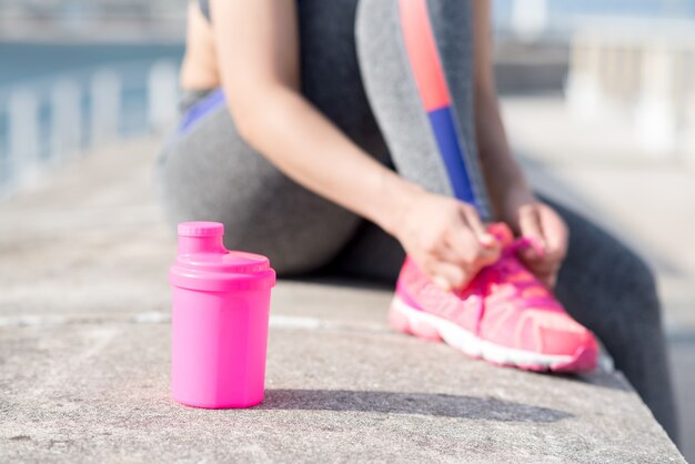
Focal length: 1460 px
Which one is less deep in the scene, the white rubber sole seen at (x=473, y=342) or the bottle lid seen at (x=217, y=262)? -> The closer one is the bottle lid.
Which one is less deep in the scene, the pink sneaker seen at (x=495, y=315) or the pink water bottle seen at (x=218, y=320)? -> The closer one is the pink water bottle.
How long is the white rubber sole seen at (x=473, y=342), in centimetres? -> around 22.3 centimetres
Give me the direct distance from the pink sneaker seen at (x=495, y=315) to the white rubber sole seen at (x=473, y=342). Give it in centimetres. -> It's about 5.4 centimetres.
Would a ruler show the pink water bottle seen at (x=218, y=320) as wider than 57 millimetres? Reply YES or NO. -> YES
